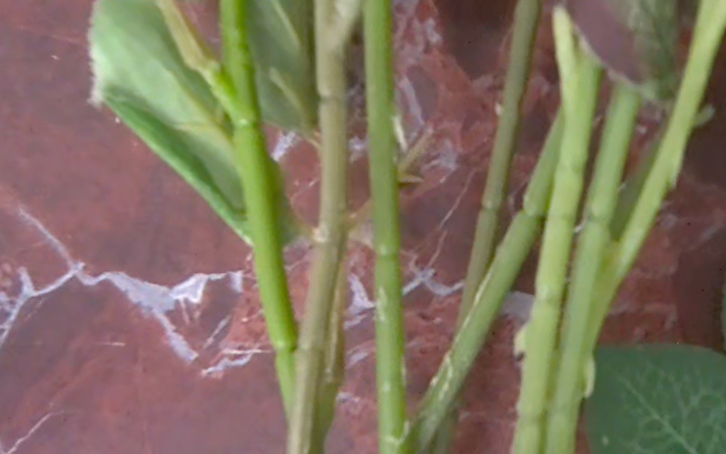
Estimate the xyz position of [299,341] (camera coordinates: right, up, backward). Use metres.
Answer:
(-0.009, -0.017, -0.102)

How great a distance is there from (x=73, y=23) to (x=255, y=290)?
0.079 meters

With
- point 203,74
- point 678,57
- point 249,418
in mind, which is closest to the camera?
point 678,57

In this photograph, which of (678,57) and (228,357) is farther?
(228,357)

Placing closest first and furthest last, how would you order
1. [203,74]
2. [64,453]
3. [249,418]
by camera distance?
[203,74] → [249,418] → [64,453]

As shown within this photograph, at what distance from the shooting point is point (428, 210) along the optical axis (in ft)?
0.424

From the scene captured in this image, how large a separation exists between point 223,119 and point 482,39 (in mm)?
52

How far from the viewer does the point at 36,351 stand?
0.173 metres

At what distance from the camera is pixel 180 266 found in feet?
0.512

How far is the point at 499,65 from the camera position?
0.406ft

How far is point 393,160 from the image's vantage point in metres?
0.106

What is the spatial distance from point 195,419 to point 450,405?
0.208 ft

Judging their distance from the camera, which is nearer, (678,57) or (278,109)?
(678,57)

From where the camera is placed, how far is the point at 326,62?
0.313 ft

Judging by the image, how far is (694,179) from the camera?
106 mm

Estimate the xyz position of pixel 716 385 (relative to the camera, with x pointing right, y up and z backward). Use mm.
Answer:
(56, -24, -87)

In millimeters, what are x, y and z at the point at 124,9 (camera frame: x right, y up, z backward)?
(-41, 37, -127)

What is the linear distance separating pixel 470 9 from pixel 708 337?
0.078 m

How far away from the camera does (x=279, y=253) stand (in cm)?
11.2

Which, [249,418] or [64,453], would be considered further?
[64,453]

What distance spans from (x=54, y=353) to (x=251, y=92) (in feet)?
0.301

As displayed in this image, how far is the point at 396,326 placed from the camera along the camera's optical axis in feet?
0.351

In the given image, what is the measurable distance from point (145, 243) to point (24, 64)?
56 millimetres
